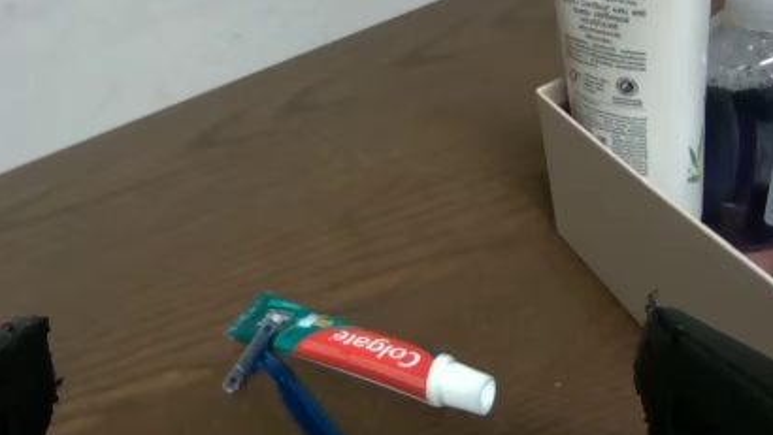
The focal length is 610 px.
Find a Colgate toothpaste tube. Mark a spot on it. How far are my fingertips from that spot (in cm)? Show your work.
Where the fingertips would meet: at (326, 343), depth: about 9.5 cm
Colgate toothpaste tube: at (317, 339), depth: about 29.5 cm
Forward = object depth - fingertip depth = 29.5 - 9.5 = 20.0 cm
Right of the fingertips: about -0.6 cm
Down from the fingertips: about 6.9 cm
Total distance = sqrt(forward^2 + right^2 + down^2) = sqrt(20.0^2 + (-0.6)^2 + 6.9^2) = 21.2 cm
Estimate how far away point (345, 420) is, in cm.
27.4
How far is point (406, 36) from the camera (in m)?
0.59
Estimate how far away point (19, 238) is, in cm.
49.2
